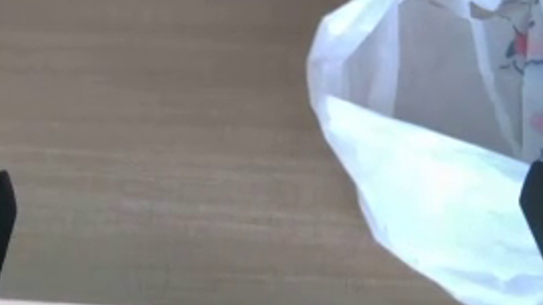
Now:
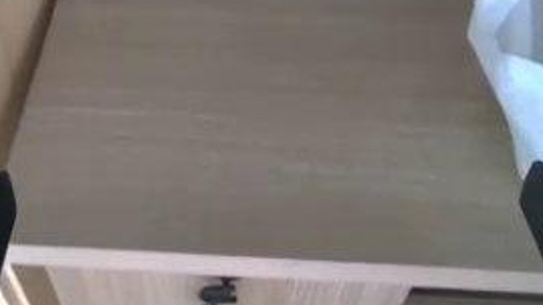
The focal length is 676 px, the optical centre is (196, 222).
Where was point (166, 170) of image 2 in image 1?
hidden
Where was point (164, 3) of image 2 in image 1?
[30, 26]
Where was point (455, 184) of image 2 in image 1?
[302, 223]
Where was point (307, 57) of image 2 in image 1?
[170, 84]
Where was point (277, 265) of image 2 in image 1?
out of view
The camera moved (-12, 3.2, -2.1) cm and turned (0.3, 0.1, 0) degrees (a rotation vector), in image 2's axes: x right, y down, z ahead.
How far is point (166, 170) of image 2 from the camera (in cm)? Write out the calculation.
Same point in image 1: hidden, so can't triangulate
Depth ≈ 51.4 cm
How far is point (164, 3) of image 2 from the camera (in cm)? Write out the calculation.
Same point in image 1: (30, 26)
Lens distortion: small
Without the rotation = (30, 26) rotated by (-0.3, -0.1, 0) degrees = (29, 30)
Parallax in x = 29 − 164 = -135 px
Pixels from centre = 29 − 196 = -167 px
Depth = (focal length × move right − pixels from centre × move ahead) / parallax = (676 × (-12) − (-167) × (-2.1)) / (-135) = (-8112 − 350.7) / (-135) = -8462.7 / (-135) = 62.7 cm
